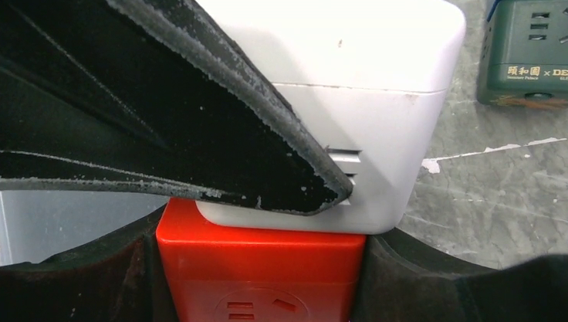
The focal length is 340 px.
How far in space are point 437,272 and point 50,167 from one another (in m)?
0.080

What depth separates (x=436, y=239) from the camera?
275 mm

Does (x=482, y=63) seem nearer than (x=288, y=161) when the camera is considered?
No

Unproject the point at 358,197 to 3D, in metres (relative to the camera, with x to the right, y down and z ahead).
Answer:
(0.018, 0.009, 0.081)

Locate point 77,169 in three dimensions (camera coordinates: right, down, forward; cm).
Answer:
(-4.4, 0.2, 7.0)

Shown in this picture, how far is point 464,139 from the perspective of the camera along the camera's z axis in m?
0.262

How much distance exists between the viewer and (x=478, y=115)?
25.6 cm

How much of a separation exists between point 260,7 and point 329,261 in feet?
0.215

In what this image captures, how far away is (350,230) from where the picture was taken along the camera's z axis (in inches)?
3.46

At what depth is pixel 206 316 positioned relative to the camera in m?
0.104

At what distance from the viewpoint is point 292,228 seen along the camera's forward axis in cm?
8.9

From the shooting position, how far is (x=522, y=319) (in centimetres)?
3.9

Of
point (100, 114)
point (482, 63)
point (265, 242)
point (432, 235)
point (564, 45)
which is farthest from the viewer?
point (432, 235)

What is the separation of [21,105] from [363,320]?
10.0cm

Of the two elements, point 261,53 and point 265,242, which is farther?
point 265,242

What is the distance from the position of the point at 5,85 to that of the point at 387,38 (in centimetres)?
7.1

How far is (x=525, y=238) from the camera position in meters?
0.249

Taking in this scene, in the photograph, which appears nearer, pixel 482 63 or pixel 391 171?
pixel 391 171

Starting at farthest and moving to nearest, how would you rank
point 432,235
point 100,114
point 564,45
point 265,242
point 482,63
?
point 432,235 → point 482,63 → point 564,45 → point 265,242 → point 100,114

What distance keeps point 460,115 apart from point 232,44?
9.87 inches

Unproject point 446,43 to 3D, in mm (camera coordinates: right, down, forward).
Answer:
(31, -22, 63)

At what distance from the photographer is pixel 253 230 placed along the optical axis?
9.2 centimetres
